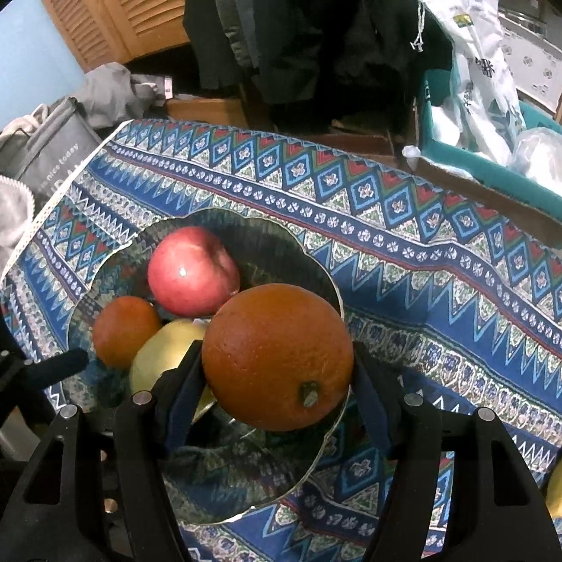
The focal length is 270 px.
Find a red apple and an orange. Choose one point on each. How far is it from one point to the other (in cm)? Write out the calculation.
Red apple: at (192, 272), depth ≈ 18.1 cm
Orange: at (278, 354), depth ≈ 8.5 cm
Gap in the image plane ≈ 6.7 cm
Depth gap = 18.1 - 8.5 = 9.6 cm
Total distance = √(gap in the image plane² + depth gap²) = √(6.7² + 9.6²) = 11.7 cm
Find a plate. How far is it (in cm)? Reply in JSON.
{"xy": [230, 469], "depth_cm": 16.5}
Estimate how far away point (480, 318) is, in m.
0.155
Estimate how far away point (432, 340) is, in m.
0.155
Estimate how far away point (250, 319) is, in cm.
9.2
